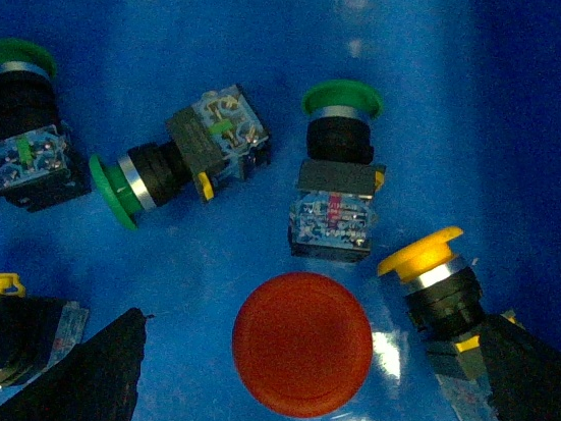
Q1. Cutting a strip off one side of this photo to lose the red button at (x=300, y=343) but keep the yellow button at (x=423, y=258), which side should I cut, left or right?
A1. left

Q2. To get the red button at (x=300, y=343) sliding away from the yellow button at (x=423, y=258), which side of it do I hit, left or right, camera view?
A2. right

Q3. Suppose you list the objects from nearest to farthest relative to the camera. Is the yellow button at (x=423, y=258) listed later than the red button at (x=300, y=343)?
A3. yes

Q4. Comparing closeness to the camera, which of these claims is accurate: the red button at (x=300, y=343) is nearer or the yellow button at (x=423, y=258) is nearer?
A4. the red button is nearer

